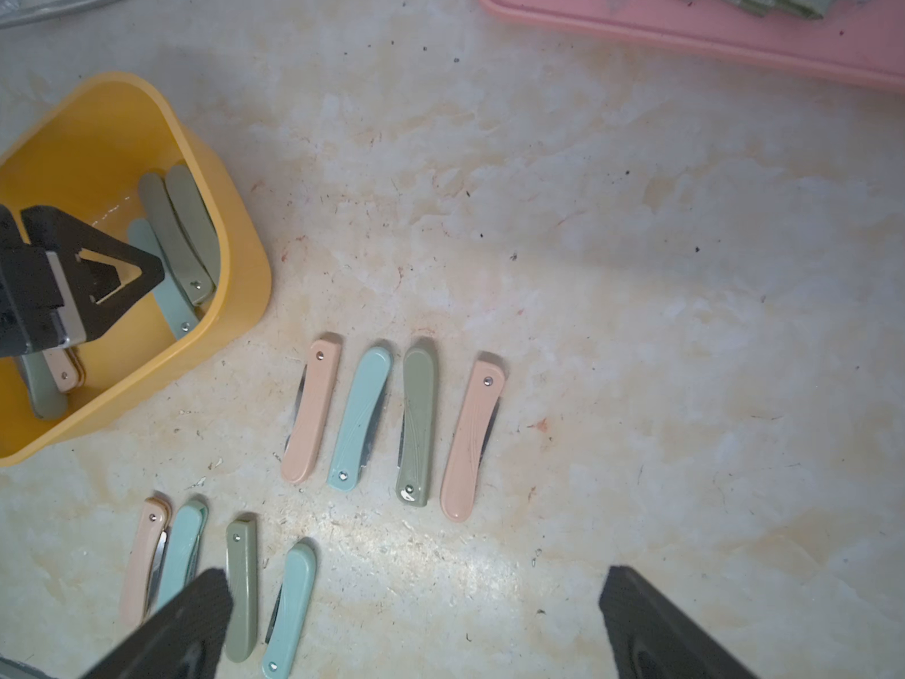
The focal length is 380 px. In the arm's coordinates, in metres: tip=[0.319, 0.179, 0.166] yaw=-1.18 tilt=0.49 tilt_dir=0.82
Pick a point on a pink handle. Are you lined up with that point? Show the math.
Pink handle: at (486, 379)
Going straight down, the gripper lands at: (473, 436)
Gap right in the picture: about 0.008 m
Gap up in the picture: about 0.033 m
Picture right, in the arm's axes = (cos(yaw), sin(yaw)) = (cos(-1.18), sin(-1.18)) = (0.381, -0.925)
Picture up, in the arm's axes = (-sin(yaw), cos(yaw)) = (0.925, 0.381)
Move = gap right * picture right + gap up * picture up = 0.008 * (0.381, -0.925) + 0.033 * (0.925, 0.381) = (0.034, 0.005) m
New position = tip + move = (0.319, 0.179) + (0.034, 0.005) = (0.353, 0.184) m
Length of the move = sqrt(0.034^2 + 0.005^2) = 0.034 m
Lined up (within 0.02 m)? 0.034 >= 0.02, so no
